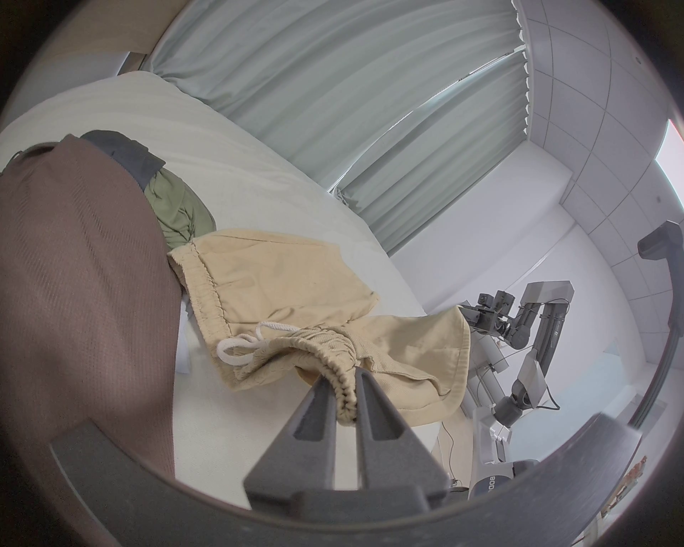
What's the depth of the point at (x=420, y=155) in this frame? 133.2 centimetres
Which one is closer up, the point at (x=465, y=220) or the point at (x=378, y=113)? the point at (x=378, y=113)
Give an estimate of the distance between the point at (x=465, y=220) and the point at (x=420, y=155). 109.6 centimetres
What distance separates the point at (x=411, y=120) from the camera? 106.5 centimetres
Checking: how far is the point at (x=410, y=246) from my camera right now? 226.5 centimetres
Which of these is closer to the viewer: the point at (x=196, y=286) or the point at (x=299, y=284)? the point at (x=196, y=286)
